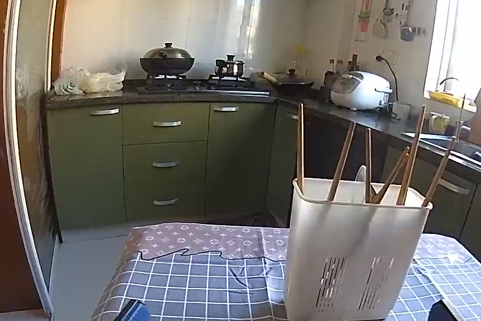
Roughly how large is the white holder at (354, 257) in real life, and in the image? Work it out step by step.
Physical size ~ 16.2 cm
Edge pixels: (351, 320), (362, 182)
Size in pixels = sqrt((362 - 351)**2 + (320 - 182)**2) = 138 px
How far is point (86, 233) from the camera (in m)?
1.654
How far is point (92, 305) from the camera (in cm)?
125.1
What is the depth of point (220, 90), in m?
1.795
